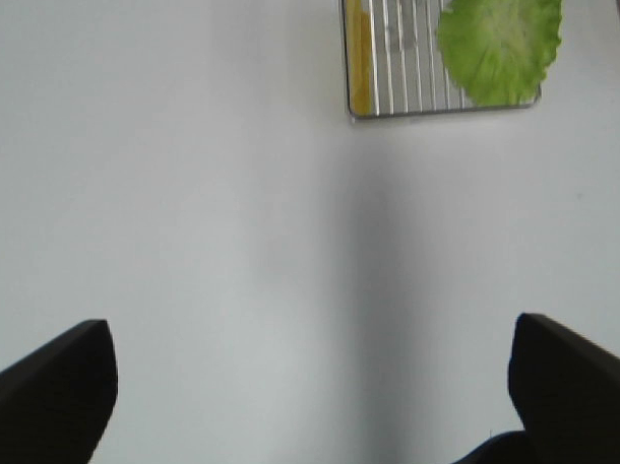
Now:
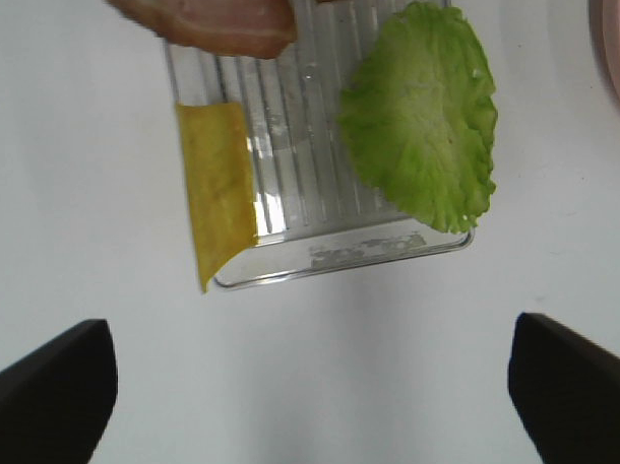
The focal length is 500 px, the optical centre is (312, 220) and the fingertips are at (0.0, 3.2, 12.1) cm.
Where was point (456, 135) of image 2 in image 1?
[530, 24]
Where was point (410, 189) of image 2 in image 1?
[487, 86]
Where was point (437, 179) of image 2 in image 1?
[510, 71]
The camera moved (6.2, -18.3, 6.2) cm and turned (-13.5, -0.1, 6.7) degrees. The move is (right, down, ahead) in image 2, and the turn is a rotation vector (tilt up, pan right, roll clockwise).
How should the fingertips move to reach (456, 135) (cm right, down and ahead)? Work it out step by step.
In image 1: (530, 24)
Lens distortion: small
With the camera's turn undone = (530, 24) rotated by (13.5, 0.1, -6.7) degrees = (527, -158)
Disparity in y = -158 − 135 = -293 px
Pixels from centre = -158 − 220 = -378 px
Depth = (focal length × move down − pixels from centre × move ahead) ÷ disparity = (500 × (-18.3) − (-378) × 6.2) ÷ (-293) = (-9150 − (-2343.6)) ÷ (-293) = -6806.4 ÷ (-293) = 23.2 cm
Right of the camera = (x − centre x) × depth ÷ focal length = (456 − 312) × 23.2 ÷ 500 = 6.7 cm
Down from the camera = (y − centre y) × depth ÷ focal length = (135 − 220) × 23.2 ÷ 500 = -3.9 cm
From the fingertips = (right, down, depth) − fingertips = (6.7, -3.9, 23.2) − (0.0, 3.2, 12.1) = (6.7, -7.1, 11.1) cm
Is that point where the fingertips would close? no
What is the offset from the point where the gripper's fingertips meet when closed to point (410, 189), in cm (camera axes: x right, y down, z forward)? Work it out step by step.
In image 1: (487, 86)
Lens distortion: small
With the camera's turn undone = (487, 86) rotated by (13.5, 0.1, -6.7) degrees = (480, -74)
Disparity in y = -74 − 189 = -263 px
Pixels from centre = -74 − 220 = -294 px
Depth = (focal length × move down − pixels from centre × move ahead) ÷ disparity = (500 × (-18.3) − (-294) × 6.2) ÷ (-263) = (-9150 − (-1822.8)) ÷ (-263) = -7327.2 ÷ (-263) = 27.9 cm
Right of the camera = (x − centre x) × depth ÷ focal length = (410 − 312) × 27.9 ÷ 500 = 5.5 cm
Down from the camera = (y − centre y) × depth ÷ focal length = (189 − 220) × 27.9 ÷ 500 = -1.7 cm
From the fingertips = (right, down, depth) − fingertips = (5.5, -1.7, 27.9) − (0.0, 3.2, 12.1) = (5.5, -4.9, 15.8) cm
Is that point where the fingertips would close? no
